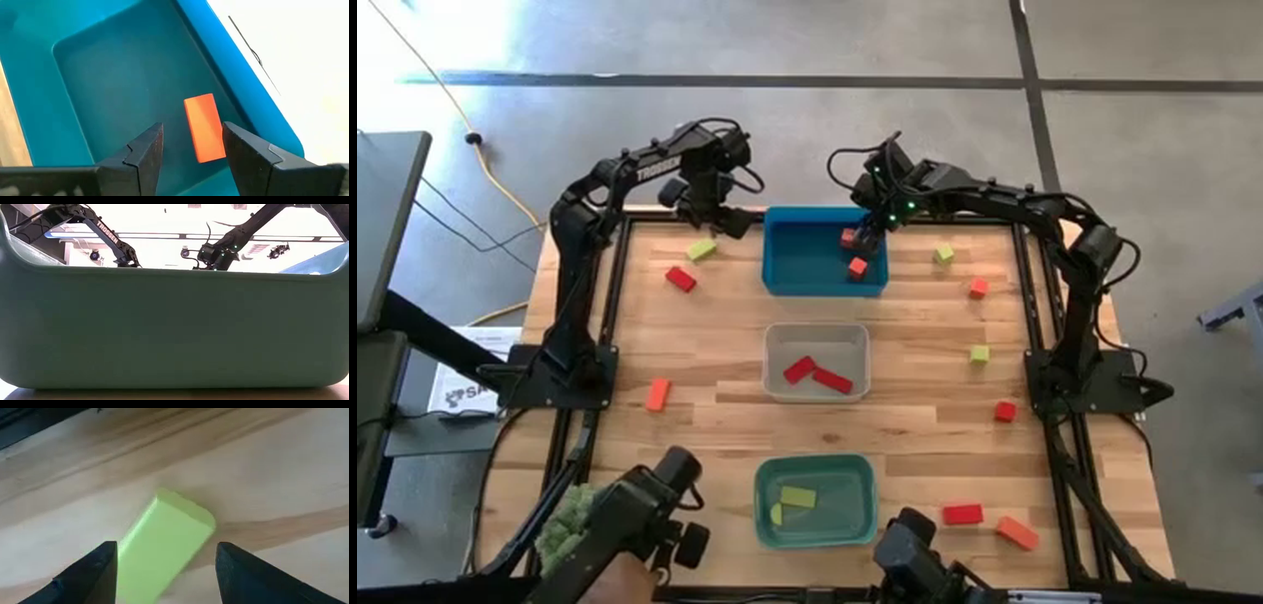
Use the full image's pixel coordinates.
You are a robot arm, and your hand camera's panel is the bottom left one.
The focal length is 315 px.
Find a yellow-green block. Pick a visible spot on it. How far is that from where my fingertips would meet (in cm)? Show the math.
Where the fingertips would meet: pixel (172, 558), depth ≈ 11.0 cm
Yellow-green block: pixel (164, 548), depth ≈ 13.8 cm
Ahead = object depth − fingertip depth = 13.8 − 11.0 = 2.8 cm
Right of the fingertips ≈ -0.1 cm
Down from the fingertips ≈ 0.1 cm
Distance = √(ahead² + right² + down²) = √(2.8² + (-0.1)² + 0.1²) = 2.8 cm
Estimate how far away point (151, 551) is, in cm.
14.0
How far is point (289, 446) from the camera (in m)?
0.127
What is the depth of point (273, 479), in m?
0.134
